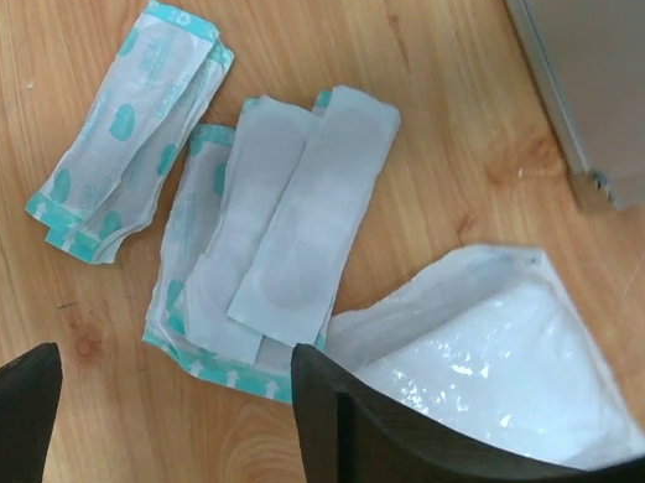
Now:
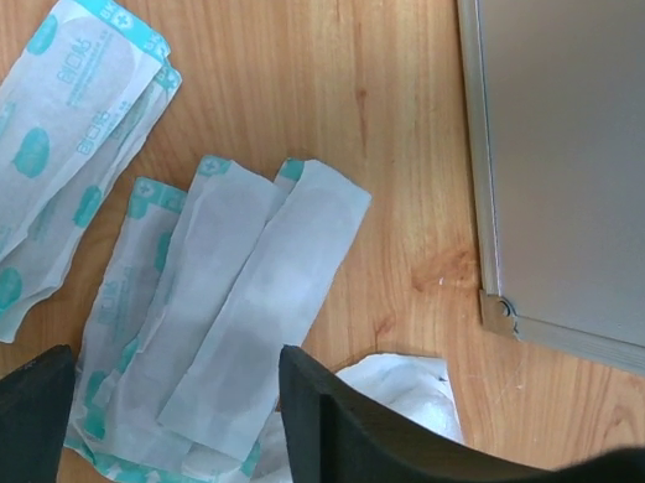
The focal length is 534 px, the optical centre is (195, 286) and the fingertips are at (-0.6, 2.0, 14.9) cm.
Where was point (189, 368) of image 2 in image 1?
[250, 270]
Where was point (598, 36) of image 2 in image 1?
out of view
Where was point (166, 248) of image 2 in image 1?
[223, 176]
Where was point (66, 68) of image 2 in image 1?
[144, 60]
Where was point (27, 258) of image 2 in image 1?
[124, 202]
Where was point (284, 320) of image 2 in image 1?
[331, 220]
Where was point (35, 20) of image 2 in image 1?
[120, 32]
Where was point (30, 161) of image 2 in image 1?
[121, 129]
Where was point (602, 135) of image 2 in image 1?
out of view
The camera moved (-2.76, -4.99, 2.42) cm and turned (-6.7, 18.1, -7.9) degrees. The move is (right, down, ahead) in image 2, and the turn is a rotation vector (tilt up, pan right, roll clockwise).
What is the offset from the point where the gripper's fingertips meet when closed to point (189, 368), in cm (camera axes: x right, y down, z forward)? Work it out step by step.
In image 1: (250, 270)
Lens distortion: small
With the camera's turn undone = (250, 270) rotated by (6.7, -18.1, 7.9) degrees = (86, 202)
Disparity in y = 202 − 368 = -166 px
Pixels from centre = 202 − 286 = -84 px
Depth = (focal length × move down − pixels from centre × move ahead) / disparity = (534 × (-4.99) − (-84) × 2.42) / (-166) = (-2664.66 − (-203.28)) / (-166) = -2461.38 / (-166) = 14.8 cm
Right of the camera = (x − centre x) × depth / focal length = (189 − 195) × 14.8 / 534 = -0.2 cm
Down from the camera = (y − centre y) × depth / focal length = (368 − 286) × 14.8 / 534 = 2.3 cm
Offset = (right, down, depth) − fingertips = (-0.2, 2.3, 14.8) − (-0.6, 2.0, 14.9) = (0.4, 0.3, -0.1) cm
Would closing now pinch that exact spot? yes
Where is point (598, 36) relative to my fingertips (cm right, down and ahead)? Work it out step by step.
In image 1: out of view, so can't triangulate
Depth by eye ≈ 12.9 cm
Right of the camera ≈ 9.9 cm
Down from the camera ≈ -6.1 cm
Offset = (right, down, depth) − fingertips = (9.9, -6.1, 12.9) − (-0.6, 2.0, 14.9) = (10.5, -8.1, -2.0) cm
Would closing now pinch that exact spot? no
